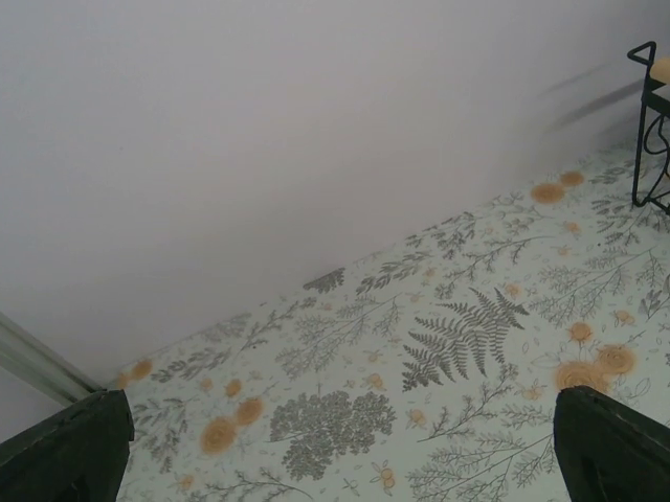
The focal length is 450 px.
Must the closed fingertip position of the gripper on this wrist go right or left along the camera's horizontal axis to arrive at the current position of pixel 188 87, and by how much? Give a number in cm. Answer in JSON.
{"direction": "left", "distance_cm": 13.2}

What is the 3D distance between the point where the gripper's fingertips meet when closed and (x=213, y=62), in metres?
0.378

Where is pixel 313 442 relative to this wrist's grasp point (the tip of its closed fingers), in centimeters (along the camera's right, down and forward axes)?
(-2.2, 15.6, 35.2)

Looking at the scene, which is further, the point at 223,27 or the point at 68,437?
the point at 223,27

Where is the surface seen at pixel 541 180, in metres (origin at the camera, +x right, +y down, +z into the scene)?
(0.277, -0.095, 0.607)

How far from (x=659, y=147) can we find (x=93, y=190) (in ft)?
1.955

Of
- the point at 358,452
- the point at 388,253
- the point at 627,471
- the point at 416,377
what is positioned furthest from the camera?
the point at 388,253

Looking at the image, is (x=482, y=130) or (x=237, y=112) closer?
(x=237, y=112)

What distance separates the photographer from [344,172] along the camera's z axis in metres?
0.512

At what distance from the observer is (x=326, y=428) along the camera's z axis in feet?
1.489

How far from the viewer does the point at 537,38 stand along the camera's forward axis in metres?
0.481

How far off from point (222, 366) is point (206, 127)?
11.07 inches

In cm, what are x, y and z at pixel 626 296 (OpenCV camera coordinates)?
(29.7, 4.6, 46.1)

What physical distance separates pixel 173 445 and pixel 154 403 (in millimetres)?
66

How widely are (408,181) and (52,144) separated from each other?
0.372 meters

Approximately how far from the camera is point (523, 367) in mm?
441

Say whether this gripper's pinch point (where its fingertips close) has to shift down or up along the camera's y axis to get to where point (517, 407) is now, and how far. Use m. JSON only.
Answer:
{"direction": "down", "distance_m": 0.110}

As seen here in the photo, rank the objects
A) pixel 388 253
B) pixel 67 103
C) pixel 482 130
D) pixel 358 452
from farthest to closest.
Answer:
pixel 388 253 > pixel 482 130 > pixel 358 452 > pixel 67 103

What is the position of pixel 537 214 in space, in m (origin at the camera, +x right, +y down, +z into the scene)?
(0.253, -0.045, 0.567)

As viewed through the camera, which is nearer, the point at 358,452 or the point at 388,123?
the point at 358,452

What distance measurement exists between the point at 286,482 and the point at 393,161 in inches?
14.01

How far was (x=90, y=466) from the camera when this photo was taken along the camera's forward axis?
0.267 ft

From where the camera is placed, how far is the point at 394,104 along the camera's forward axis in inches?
18.85

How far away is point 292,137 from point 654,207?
0.425m

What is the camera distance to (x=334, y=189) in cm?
52.2

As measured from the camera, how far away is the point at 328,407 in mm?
469

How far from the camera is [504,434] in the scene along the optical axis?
0.405 meters
